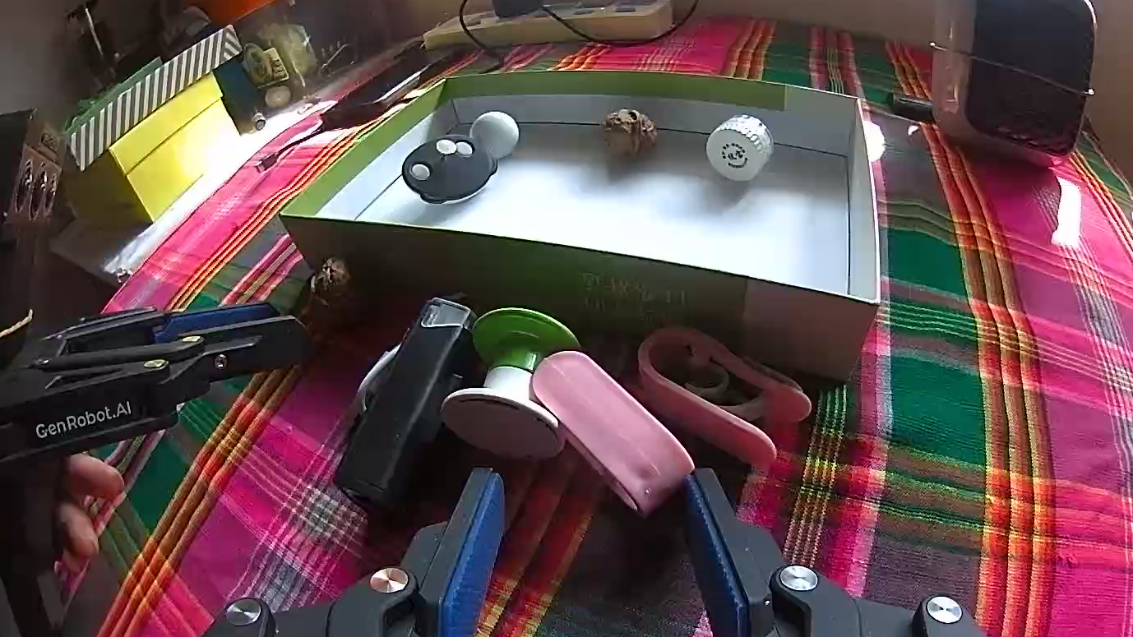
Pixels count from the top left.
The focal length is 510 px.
Q: Can you estimate how long the pink case at pixel 625,444 is?
A: Best guess, 1.8 inches.
Q: How far does the pink clip at pixel 694,403 extend at its longest?
A: Around 1.7 inches long.
Q: Any idea how wide the pink case at pixel 625,444 is?
A: 0.7 inches wide.
Q: Guess how far the white ball at pixel 492,132 is from the lens.
A: About 9.6 inches from the camera.
Q: how far between the pink clip at pixel 694,403 and the walnut at pixel 630,132
A: approx 5.7 inches
